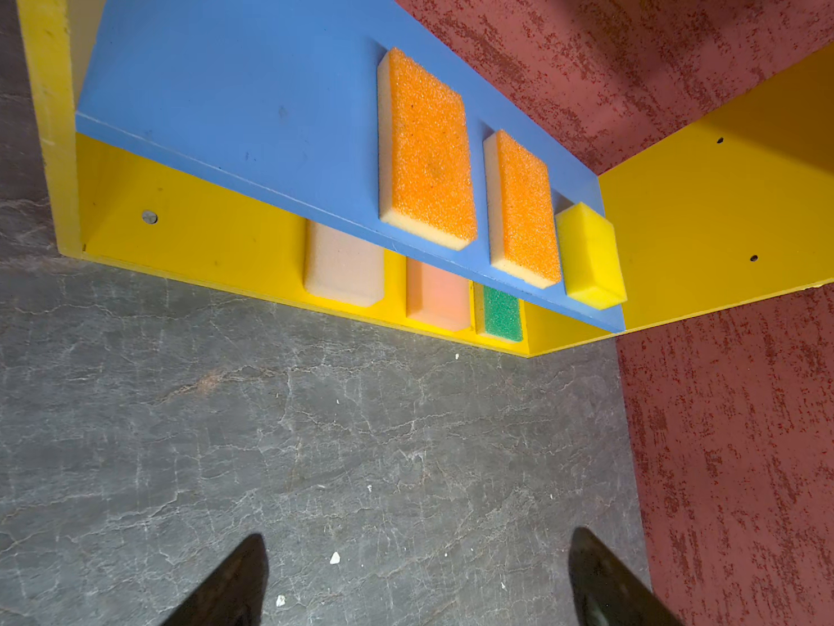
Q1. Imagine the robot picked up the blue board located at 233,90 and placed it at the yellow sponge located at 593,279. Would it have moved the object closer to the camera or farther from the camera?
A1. Farther.

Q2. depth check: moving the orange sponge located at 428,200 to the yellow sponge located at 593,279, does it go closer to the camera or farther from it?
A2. Farther.

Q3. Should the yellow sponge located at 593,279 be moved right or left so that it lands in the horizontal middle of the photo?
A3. Left.

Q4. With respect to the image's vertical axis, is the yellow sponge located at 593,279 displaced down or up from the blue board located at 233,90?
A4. Down.

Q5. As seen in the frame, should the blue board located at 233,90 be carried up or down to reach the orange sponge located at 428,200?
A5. Down.

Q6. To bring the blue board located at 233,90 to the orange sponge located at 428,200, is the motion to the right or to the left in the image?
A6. Right.

